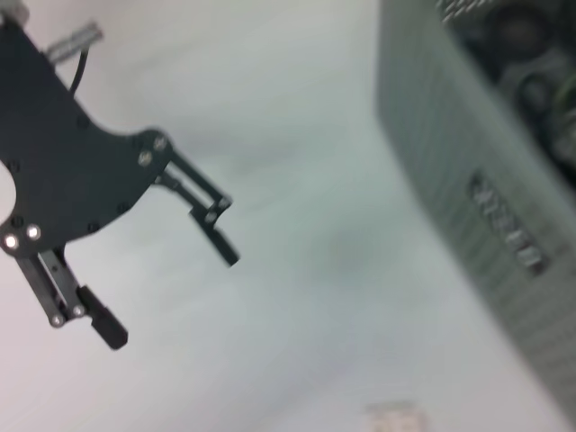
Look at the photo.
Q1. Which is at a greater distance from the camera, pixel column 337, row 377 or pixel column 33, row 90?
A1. Pixel column 337, row 377.

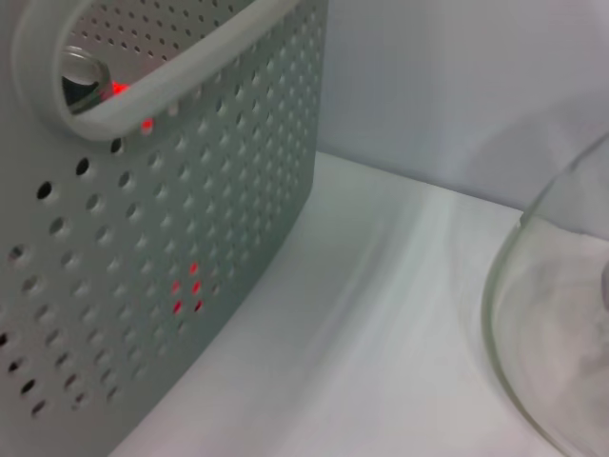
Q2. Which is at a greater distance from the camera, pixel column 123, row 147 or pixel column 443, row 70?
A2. Pixel column 443, row 70.

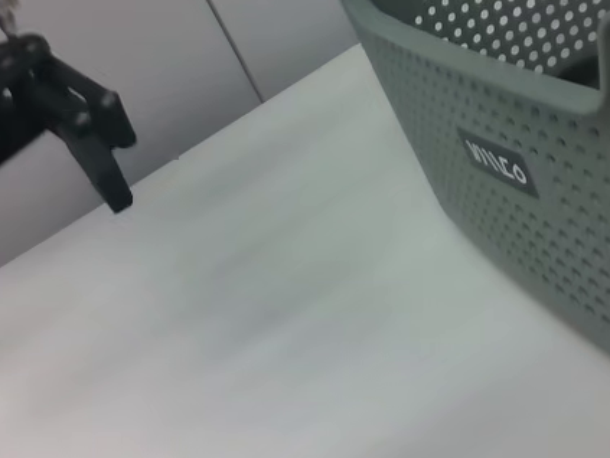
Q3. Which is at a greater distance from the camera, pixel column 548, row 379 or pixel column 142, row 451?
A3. Pixel column 142, row 451.

